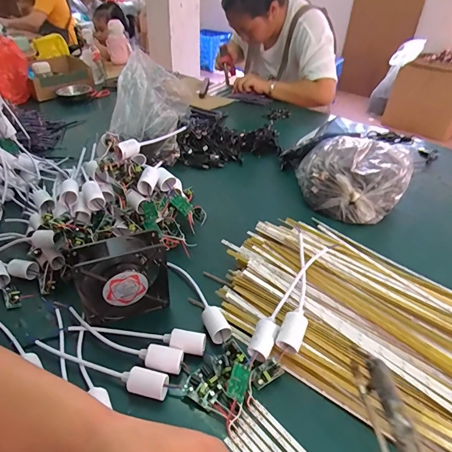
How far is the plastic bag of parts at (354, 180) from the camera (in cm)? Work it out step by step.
Edge pixels: (295, 174), (412, 174)
True size ≈ 23.6 cm
Size in the image = 412 - 295 = 117 px
Focal length ≈ 350 px
Distance = focal length * true size / size in the image = 350 * 23.6 / 117 = 70.6 cm
